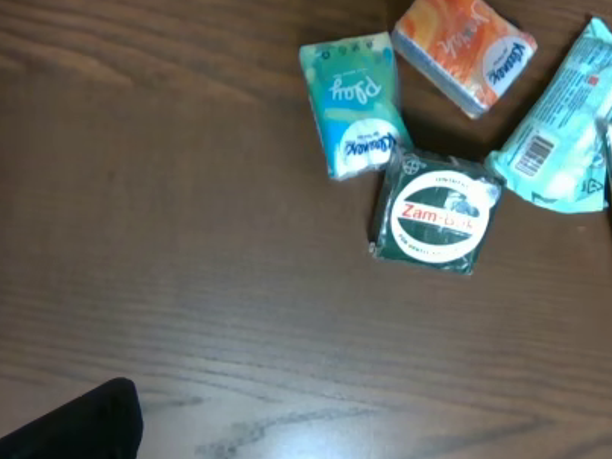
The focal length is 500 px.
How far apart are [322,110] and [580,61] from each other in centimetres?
16.1

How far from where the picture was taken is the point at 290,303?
30.7 centimetres

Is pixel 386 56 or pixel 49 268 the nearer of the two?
pixel 386 56

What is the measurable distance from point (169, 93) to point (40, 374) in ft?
0.594

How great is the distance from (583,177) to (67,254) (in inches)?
12.05

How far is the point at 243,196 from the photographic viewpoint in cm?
30.8

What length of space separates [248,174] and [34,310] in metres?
0.147

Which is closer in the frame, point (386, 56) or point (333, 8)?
point (386, 56)

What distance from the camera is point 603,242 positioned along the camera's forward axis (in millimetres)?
304

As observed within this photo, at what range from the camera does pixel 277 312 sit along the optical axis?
30.7cm

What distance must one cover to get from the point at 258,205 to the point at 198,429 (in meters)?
0.140

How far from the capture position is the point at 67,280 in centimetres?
31.0

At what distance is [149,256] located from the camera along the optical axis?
30.9cm

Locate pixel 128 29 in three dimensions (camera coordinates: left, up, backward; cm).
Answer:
(10.4, 11.9, -31.0)

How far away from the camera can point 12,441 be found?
0.255 ft

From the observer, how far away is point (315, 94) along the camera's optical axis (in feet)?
0.912

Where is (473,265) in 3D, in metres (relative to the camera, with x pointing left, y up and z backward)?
(-0.098, -0.021, -0.280)

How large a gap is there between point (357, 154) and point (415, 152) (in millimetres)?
32

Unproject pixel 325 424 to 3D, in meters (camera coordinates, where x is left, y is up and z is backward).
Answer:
(-0.013, -0.121, -0.307)

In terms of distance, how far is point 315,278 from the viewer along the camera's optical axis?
0.307 meters

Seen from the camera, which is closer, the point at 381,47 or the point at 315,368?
the point at 381,47
